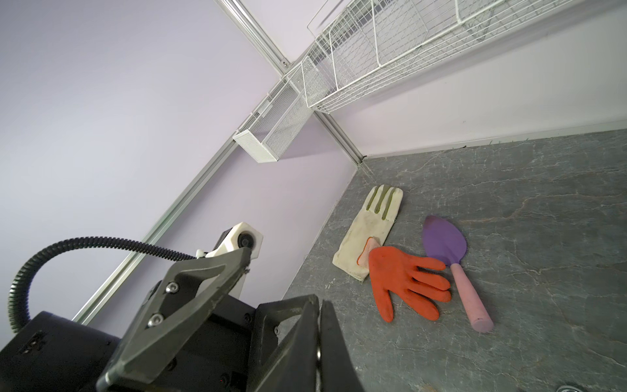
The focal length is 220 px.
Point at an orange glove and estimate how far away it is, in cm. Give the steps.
Location: (397, 275)
Edge pixels: (371, 284), (448, 282)
Size in pixels = √((448 − 371)² + (284 − 282)²) = 77 px
Real size ≈ 14.6 cm
Distance = focal length × real size ÷ size in pixels = 220 × 14.6 ÷ 77 = 41.7 cm
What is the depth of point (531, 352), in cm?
27.1
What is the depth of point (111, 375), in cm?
11.4
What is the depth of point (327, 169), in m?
0.823
